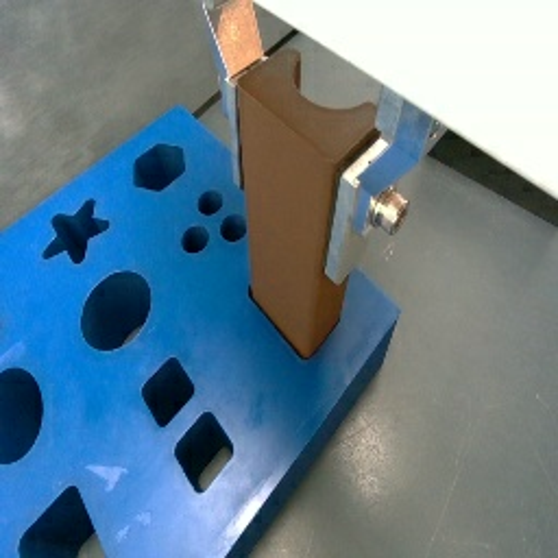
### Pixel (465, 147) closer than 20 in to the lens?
Yes

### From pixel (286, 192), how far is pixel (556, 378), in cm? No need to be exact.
22 cm

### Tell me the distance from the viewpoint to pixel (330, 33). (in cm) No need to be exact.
8 cm

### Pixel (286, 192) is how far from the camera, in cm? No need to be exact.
13 cm

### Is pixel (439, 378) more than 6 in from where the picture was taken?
Yes

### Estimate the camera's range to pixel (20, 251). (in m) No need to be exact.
0.23 m

